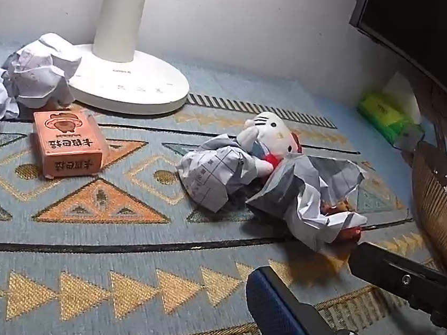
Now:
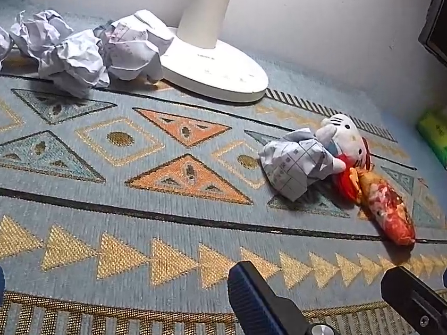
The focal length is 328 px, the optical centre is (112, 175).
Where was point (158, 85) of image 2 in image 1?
[70, 108]
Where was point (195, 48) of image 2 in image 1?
[111, 63]
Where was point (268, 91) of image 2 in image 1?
[191, 96]
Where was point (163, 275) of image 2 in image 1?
[73, 309]
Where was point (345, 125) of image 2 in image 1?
[271, 123]
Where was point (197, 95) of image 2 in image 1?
[111, 113]
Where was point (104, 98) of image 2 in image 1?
[15, 129]
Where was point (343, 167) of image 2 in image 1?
[269, 168]
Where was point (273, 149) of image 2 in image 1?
[190, 161]
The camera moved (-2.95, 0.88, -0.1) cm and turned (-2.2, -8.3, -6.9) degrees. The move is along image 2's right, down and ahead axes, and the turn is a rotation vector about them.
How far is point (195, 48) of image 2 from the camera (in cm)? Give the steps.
Same point in image 1: (111, 63)
Lens distortion: too large to triangulate
Depth ~ 34.1 cm
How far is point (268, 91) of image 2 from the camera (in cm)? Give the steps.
Same point in image 1: (191, 96)
Lens distortion: too large to triangulate
Depth ~ 34.1 cm
